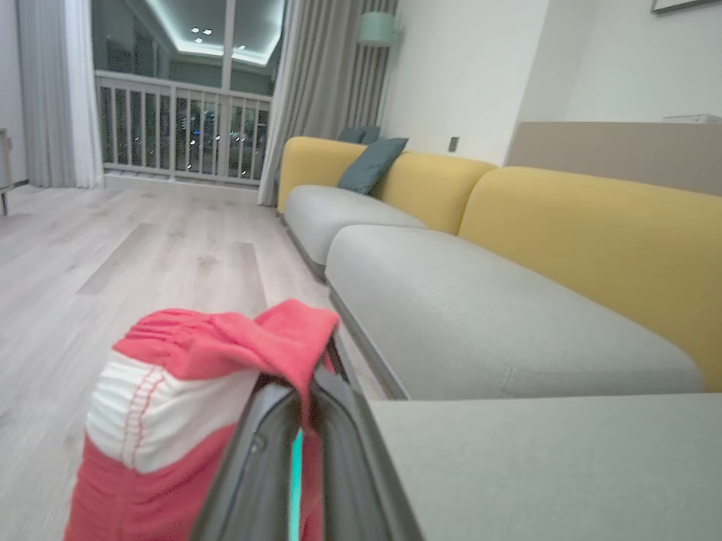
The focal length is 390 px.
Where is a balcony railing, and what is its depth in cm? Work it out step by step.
Location: (183, 129)
Edge pixels: (174, 178), (184, 83)
Span in pixels = sqrt((184 - 174)**2 + (178 - 83)**2) = 96 px
Real span ~ 97.0 cm
Distance = focal length * real span / span in pixels = 390 * 97.0 / 96 = 394.1 cm
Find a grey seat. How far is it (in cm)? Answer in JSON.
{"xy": [323, 208], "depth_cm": 201.9}
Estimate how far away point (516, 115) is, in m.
2.123
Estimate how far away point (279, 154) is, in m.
3.963
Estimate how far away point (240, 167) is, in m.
4.337
